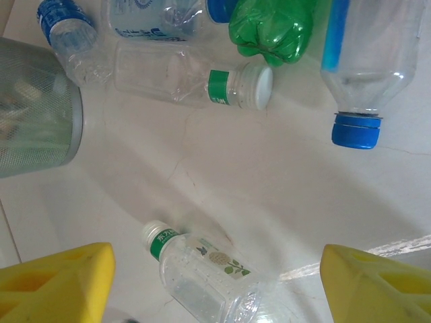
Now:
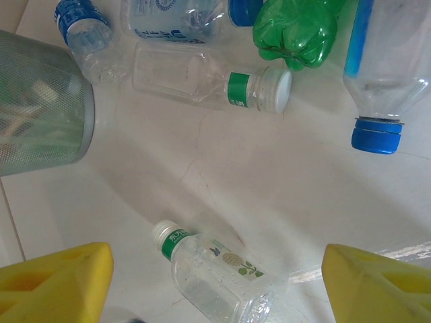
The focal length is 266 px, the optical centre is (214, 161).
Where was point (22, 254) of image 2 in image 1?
[18, 257]
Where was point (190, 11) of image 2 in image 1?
[167, 9]
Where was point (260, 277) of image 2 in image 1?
[247, 275]
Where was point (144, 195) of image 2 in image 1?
[133, 195]
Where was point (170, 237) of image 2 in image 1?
[158, 237]
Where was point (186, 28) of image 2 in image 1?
[165, 26]
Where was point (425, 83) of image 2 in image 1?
[401, 76]
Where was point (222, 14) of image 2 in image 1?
[201, 11]
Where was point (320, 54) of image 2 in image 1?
[297, 49]
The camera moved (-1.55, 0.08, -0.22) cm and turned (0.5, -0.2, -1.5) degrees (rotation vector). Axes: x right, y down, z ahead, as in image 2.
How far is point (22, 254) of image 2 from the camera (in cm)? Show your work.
Match in image 1: (18, 257)
Lens distortion: small
Without the rotation = (18, 257) rotated by (-0.5, 0.2, 1.5) degrees = (16, 254)
Disparity in x = 16 − 22 = -6 px, too small to triangulate
Depth ≈ 74.0 cm
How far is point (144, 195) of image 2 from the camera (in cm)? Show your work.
Match in image 1: (133, 195)
Lens distortion: small
Without the rotation = (133, 195) rotated by (-0.5, 0.2, 1.5) degrees = (133, 195)
Disparity in x = 133 − 144 = -11 px
Pixels from centre = 133 − 214 = -81 px
Depth = (focal length × move right − pixels from centre × move ahead) / disparity = (266 × (-1.55) − (-81) × (-0.22)) / (-11) = (-412.3 − 17.82) / (-11) = -430.12 / (-11) = 39.1 cm
